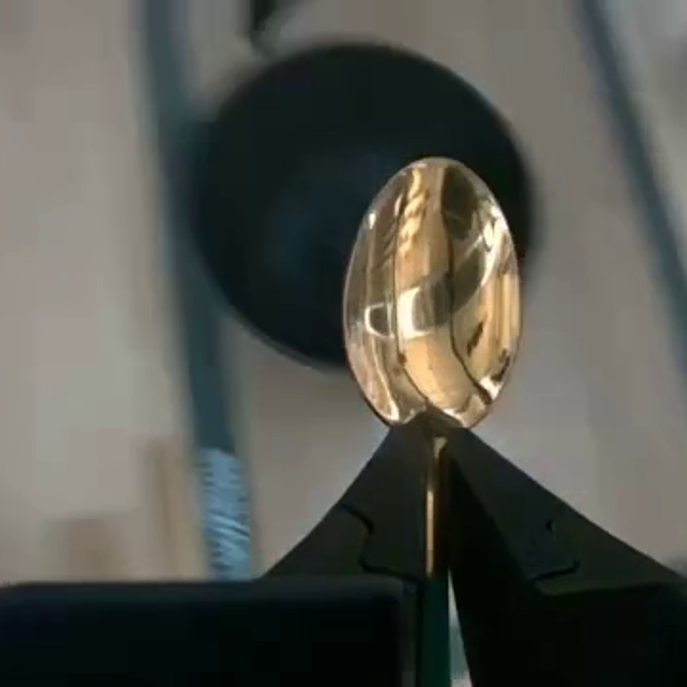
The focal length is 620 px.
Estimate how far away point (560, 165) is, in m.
0.361
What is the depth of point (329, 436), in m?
0.298
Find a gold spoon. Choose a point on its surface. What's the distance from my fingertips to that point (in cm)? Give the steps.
Where the fingertips would meet: pixel (434, 451), depth ~ 10.9 cm
Gold spoon: pixel (432, 289), depth ~ 10.6 cm
Ahead = object depth - fingertip depth = 10.6 - 10.9 = -0.3 cm
Right of the fingertips ~ -0.1 cm
Down from the fingertips ~ -2.8 cm
Distance = sqrt(ahead**2 + right**2 + down**2) = sqrt((-0.3)**2 + (-0.1)**2 + (-2.8)**2) = 2.8 cm
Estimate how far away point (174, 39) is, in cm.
33.8
